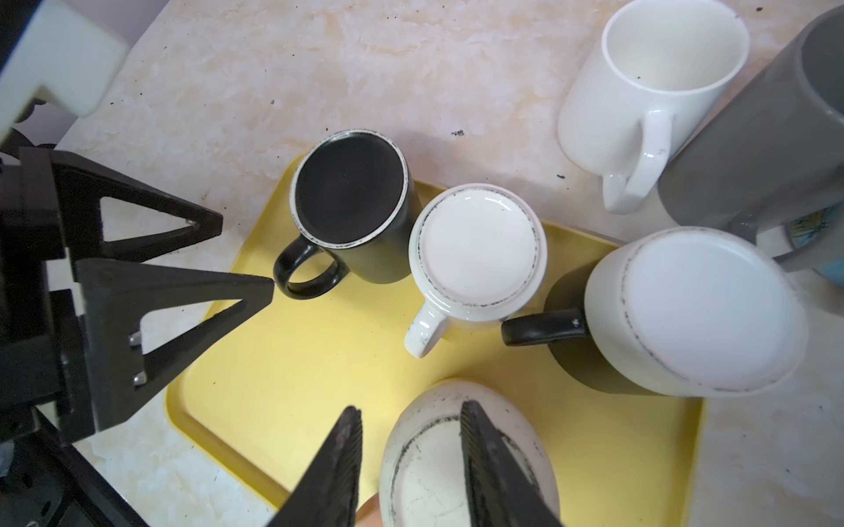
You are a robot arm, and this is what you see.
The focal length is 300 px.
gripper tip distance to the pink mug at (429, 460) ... 0.060 m
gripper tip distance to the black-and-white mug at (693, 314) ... 0.130 m
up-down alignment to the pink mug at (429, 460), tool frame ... 0.056 m down
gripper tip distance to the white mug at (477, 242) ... 0.108 m
